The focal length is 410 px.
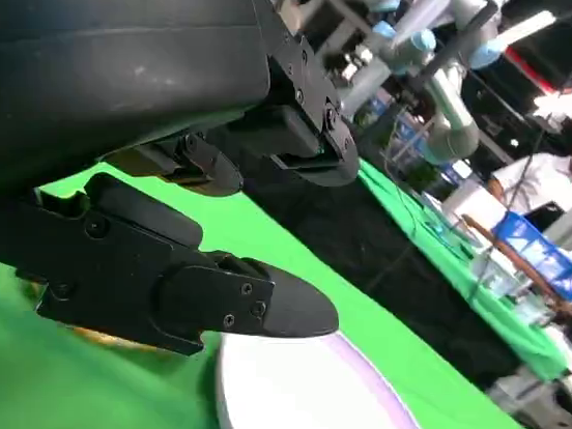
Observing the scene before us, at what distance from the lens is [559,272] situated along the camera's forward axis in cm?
92.3

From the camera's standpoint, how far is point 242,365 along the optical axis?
0.832ft

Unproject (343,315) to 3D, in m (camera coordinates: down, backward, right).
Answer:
(0.111, -0.449, 0.063)

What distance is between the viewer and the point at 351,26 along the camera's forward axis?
5.49m

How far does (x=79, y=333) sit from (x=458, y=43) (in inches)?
31.58

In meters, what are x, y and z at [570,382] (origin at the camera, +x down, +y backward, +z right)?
(0.409, -0.989, 0.687)

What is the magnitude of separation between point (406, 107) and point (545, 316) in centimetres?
61.4

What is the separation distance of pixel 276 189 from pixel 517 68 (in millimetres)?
5673

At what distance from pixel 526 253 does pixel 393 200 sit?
362 mm

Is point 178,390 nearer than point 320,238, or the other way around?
point 178,390

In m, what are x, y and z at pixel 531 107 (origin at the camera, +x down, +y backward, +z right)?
(-1.423, -5.397, 3.234)

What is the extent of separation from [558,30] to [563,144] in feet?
4.86

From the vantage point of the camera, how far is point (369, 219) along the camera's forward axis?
0.88 metres

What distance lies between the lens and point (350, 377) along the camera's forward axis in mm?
331

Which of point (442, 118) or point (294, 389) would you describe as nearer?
point (294, 389)

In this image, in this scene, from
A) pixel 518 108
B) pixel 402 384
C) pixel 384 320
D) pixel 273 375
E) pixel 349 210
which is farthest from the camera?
pixel 518 108

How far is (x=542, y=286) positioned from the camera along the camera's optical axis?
0.96 m

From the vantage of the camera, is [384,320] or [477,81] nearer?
[384,320]

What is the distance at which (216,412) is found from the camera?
8.49 inches

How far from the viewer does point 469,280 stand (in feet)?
2.89

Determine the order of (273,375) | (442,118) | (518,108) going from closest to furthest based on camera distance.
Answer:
(273,375) → (442,118) → (518,108)

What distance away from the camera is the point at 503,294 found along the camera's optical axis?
929 mm

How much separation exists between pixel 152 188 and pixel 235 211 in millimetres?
119
